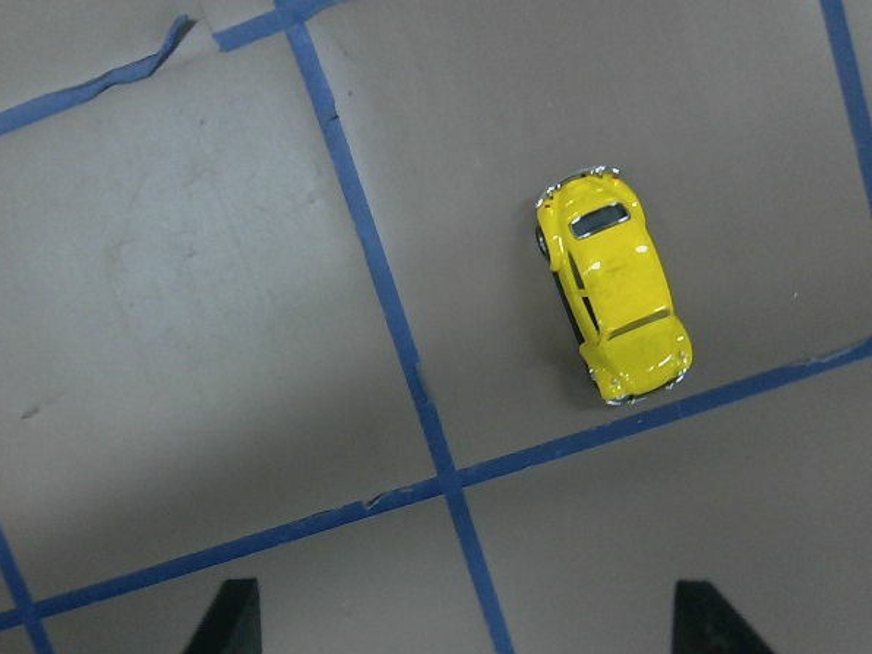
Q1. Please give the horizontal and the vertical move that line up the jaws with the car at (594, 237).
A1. right: 71 millimetres, up: 94 millimetres

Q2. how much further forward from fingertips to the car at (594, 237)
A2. 151 millimetres

